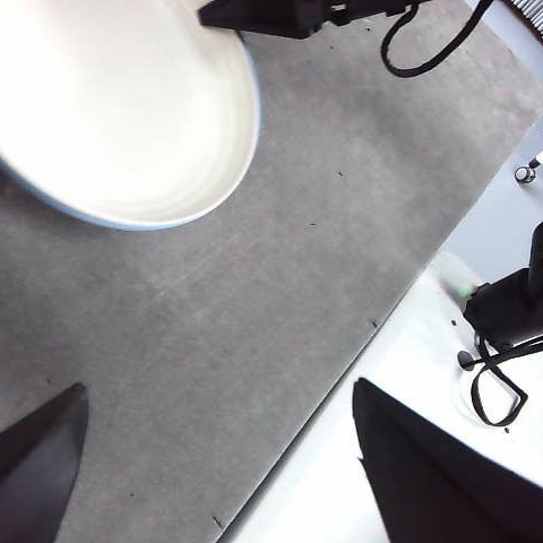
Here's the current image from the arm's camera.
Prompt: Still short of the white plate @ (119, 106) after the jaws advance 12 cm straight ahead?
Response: Yes.

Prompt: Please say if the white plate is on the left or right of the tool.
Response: That's left.

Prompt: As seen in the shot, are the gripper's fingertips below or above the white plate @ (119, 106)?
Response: The gripper's fingertips appear below the white plate @ (119, 106) in the shot.

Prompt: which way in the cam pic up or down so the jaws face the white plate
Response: Should be up.

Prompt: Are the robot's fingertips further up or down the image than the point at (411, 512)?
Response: In the image, the robot's fingertips appear further up.

